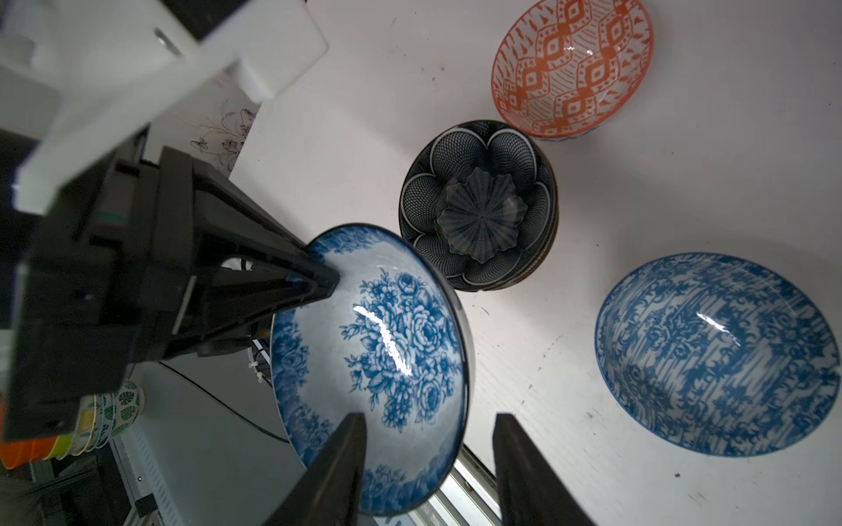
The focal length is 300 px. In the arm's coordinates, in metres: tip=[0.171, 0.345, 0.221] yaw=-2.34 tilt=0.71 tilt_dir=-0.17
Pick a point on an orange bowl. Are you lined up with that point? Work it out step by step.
Orange bowl: at (571, 69)
Where the gripper would land if lowered straight down: (462, 394)
Offset right in the image ~ 0.054 m
Offset up in the image ~ 0.236 m
Image right, in the arm's axes = (cos(yaw), sin(yaw)) = (cos(-2.34), sin(-2.34)) = (-0.696, -0.718)
Image up, in the arm's axes = (-sin(yaw), cos(yaw)) = (0.718, -0.696)
Move = offset right * image right + offset up * image up = 0.054 * (-0.696, -0.718) + 0.236 * (0.718, -0.696) = (0.132, -0.203) m
Target = tip + move = (0.171, 0.345) + (0.132, -0.203) = (0.303, 0.142) m
Distance to move = sqrt(0.132**2 + (-0.203)**2) = 0.242 m
Lined up (within 0.02 m)? 0.242 >= 0.02, so no
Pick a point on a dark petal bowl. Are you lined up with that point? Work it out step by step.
Dark petal bowl: at (479, 204)
Where the gripper would land if lowered straight down: (462, 394)
Offset right in the image ~ -0.022 m (as if seen from straight overhead; perspective puts the point's pixel right of the landing spot)
Offset up in the image ~ 0.111 m
Image right, in the arm's axes = (cos(yaw), sin(yaw)) = (cos(-2.34), sin(-2.34)) = (-0.696, -0.718)
Image up, in the arm's axes = (-sin(yaw), cos(yaw)) = (0.718, -0.696)
Move = offset right * image right + offset up * image up = -0.022 * (-0.696, -0.718) + 0.111 * (0.718, -0.696) = (0.095, -0.061) m
Target = tip + move = (0.171, 0.345) + (0.095, -0.061) = (0.266, 0.284) m
Distance to move = sqrt(0.095**2 + (-0.061)**2) = 0.113 m
Lined up (within 0.02 m)? 0.113 >= 0.02, so no
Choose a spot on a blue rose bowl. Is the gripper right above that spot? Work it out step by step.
Blue rose bowl: at (387, 347)
Where the gripper would land if lowered straight down: (462, 394)
Offset right in the image ~ -0.056 m
Offset up in the image ~ 0.010 m
Image right, in the arm's axes = (cos(yaw), sin(yaw)) = (cos(-2.34), sin(-2.34)) = (-0.696, -0.718)
Image up, in the arm's axes = (-sin(yaw), cos(yaw)) = (0.718, -0.696)
Move = offset right * image right + offset up * image up = -0.056 * (-0.696, -0.718) + 0.010 * (0.718, -0.696) = (0.046, 0.033) m
Target = tip + move = (0.171, 0.345) + (0.046, 0.033) = (0.217, 0.378) m
Distance to move = sqrt(0.046**2 + 0.033**2) = 0.057 m
Lined up (within 0.02 m)? 0.057 >= 0.02, so no
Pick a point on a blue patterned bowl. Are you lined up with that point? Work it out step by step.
Blue patterned bowl: at (715, 356)
Where the gripper would land if lowered straight down: (462, 394)
Offset right in the image ~ 0.139 m
Offset up in the image ~ 0.000 m
Image right, in the arm's axes = (cos(yaw), sin(yaw)) = (cos(-2.34), sin(-2.34)) = (-0.696, -0.718)
Image up, in the arm's axes = (-sin(yaw), cos(yaw)) = (0.718, -0.696)
Move = offset right * image right + offset up * image up = 0.139 * (-0.696, -0.718) + 0.000 * (0.718, -0.696) = (-0.097, -0.100) m
Target = tip + move = (0.171, 0.345) + (-0.097, -0.100) = (0.074, 0.245) m
Distance to move = sqrt((-0.097)**2 + (-0.100)**2) = 0.139 m
Lined up (within 0.02 m)? 0.139 >= 0.02, so no
